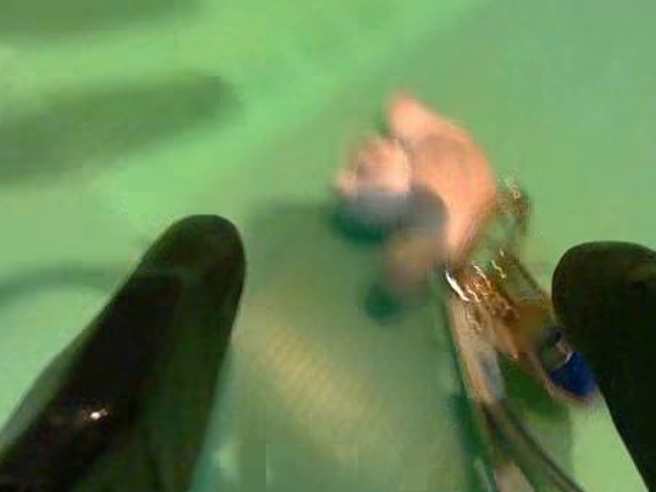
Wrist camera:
> camera to the surface at <184, 68> distance pls
161 mm
> camera to the surface at <124, 156> distance pls
148 mm
> camera to the surface at <367, 163> distance pls
141 mm
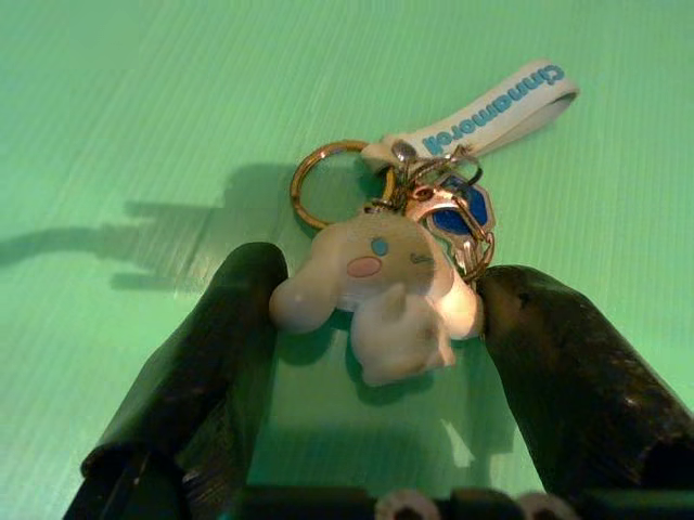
> camera to the surface at <385, 101> distance pls
134 mm
> camera to the surface at <251, 42> distance pls
137 mm
> camera to the surface at <392, 86> distance pls
137 mm
